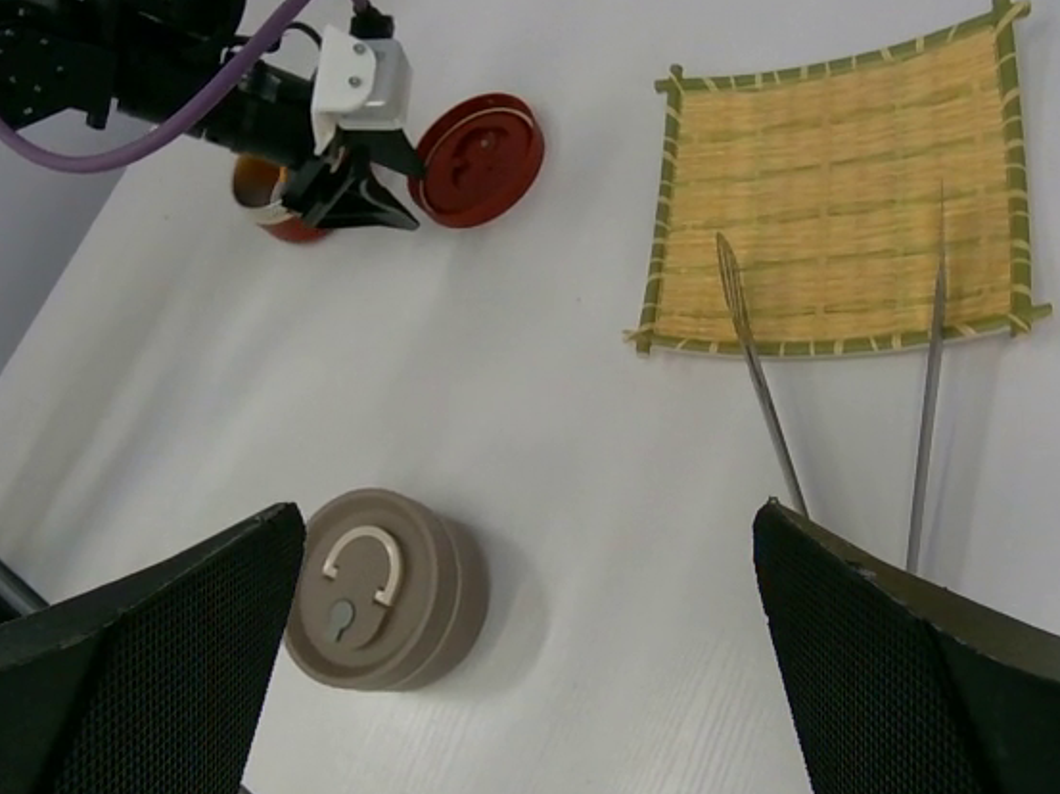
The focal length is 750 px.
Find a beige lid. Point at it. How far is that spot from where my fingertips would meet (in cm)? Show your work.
Where the fingertips would meet: pixel (521, 520), depth: about 14.9 cm
Beige lid: pixel (393, 585), depth: about 42.5 cm
Forward = object depth - fingertip depth = 42.5 - 14.9 = 27.6 cm
Right of the fingertips: about -7.9 cm
Down from the fingertips: about 7.5 cm
Total distance = sqrt(forward^2 + right^2 + down^2) = sqrt(27.6^2 + (-7.9)^2 + 7.5^2) = 29.7 cm
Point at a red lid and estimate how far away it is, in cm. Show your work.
Pixel: (483, 152)
Opposite edges: (426, 212), (529, 109)
Span in the image = sqrt((529 - 426)^2 + (212 - 109)^2) = 146 px
Physical span: about 11.5 cm
Distance = focal length * physical span / span in the image = 750 * 11.5 / 146 = 59.1 cm
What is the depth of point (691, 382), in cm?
45.8
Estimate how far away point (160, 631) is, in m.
0.095
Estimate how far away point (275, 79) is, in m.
0.450
